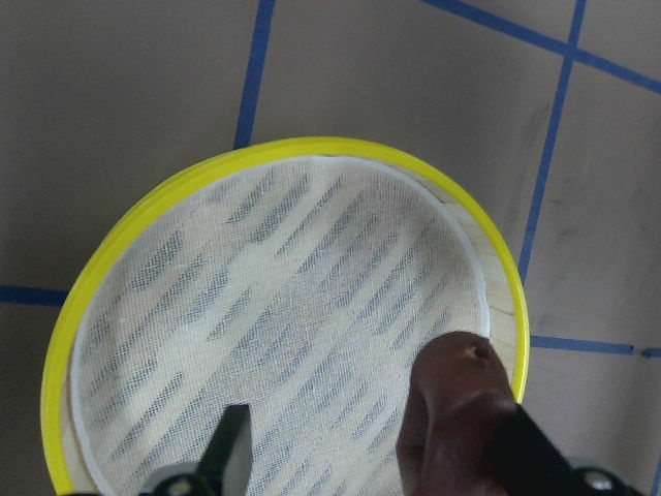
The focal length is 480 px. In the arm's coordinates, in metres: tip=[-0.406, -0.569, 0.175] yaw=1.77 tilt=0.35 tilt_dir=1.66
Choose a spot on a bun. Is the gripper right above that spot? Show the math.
Bun: at (454, 408)
Spot straight below the gripper: (299, 341)
Error right in the picture ≈ 0.011 m
Error up in the picture ≈ 0.018 m, after correcting for the viewing angle (in raw pixels, the point is below the landing spot)
Picture right, in the arm's axes = (cos(yaw), sin(yaw)) = (cos(1.77), sin(1.77)) = (-0.198, 0.980)
Picture up, in the arm's axes = (-sin(yaw), cos(yaw)) = (-0.980, -0.198)
Move = error right × picture right + error up × picture up = 0.011 × (-0.198, 0.980) + 0.018 × (-0.980, -0.198) = (-0.020, 0.007) m
Goal = tip + move = (-0.406, -0.569) + (-0.020, 0.007) = (-0.426, -0.562) m
Length of the move = √((-0.020)² + 0.007²) = 0.021 m
Lined up (within 0.02 m)? 0.021 ≥ 0.02, so no
